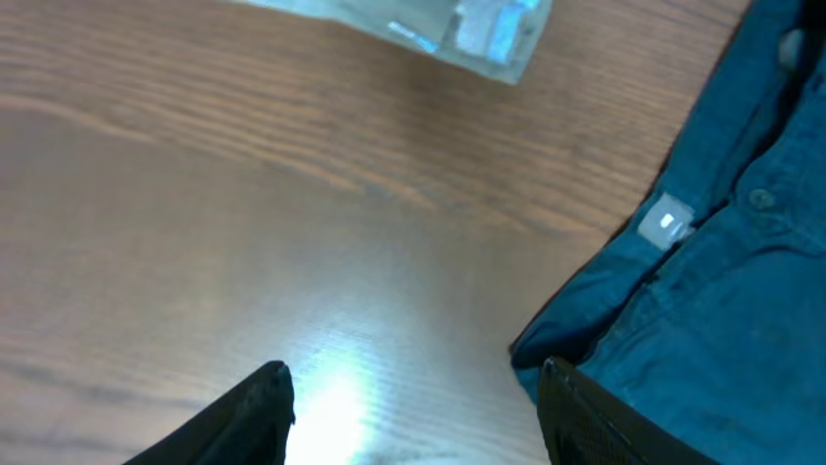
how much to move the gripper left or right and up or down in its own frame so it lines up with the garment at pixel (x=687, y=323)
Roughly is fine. right: 21 centimetres / down: 14 centimetres
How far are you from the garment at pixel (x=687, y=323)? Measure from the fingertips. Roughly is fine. 32 centimetres
